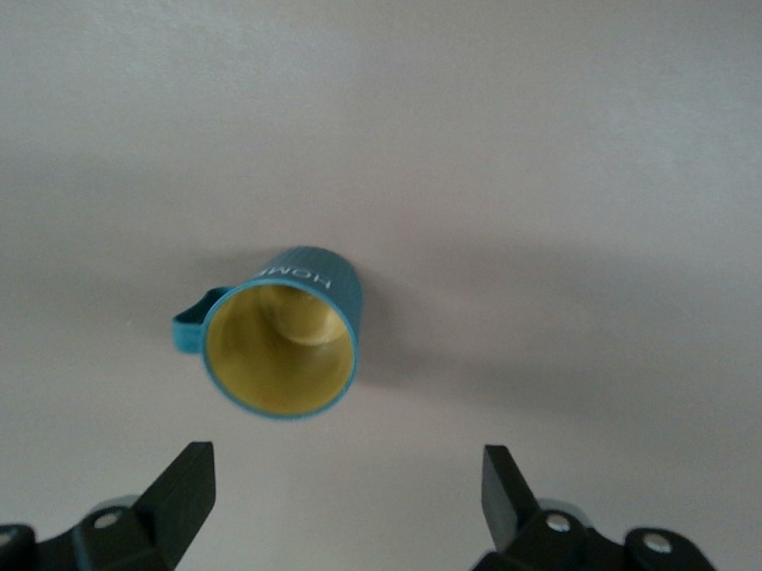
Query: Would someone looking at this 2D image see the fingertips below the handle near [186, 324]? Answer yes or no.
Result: yes
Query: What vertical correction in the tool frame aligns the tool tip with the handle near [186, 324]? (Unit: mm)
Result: 28 mm up
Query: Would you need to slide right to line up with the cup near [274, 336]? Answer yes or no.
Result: no
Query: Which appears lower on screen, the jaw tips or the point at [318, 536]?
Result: the point at [318, 536]
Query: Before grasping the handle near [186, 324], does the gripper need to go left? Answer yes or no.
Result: yes
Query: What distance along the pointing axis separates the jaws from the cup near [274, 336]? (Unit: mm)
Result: 171 mm
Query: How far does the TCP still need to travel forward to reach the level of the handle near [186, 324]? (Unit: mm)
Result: 100 mm
